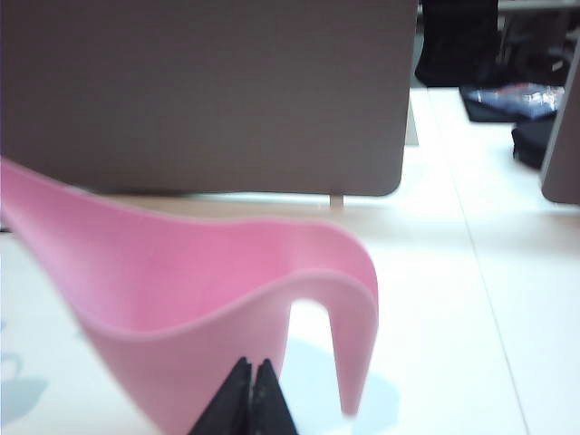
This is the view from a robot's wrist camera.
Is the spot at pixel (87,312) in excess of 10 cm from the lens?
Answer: Yes
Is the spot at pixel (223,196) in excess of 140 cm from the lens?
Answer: No
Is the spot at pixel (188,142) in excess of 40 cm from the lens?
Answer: Yes
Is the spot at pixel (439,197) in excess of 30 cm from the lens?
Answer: Yes
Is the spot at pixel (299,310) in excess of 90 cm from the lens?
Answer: No
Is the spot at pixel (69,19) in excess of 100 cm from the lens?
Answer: No
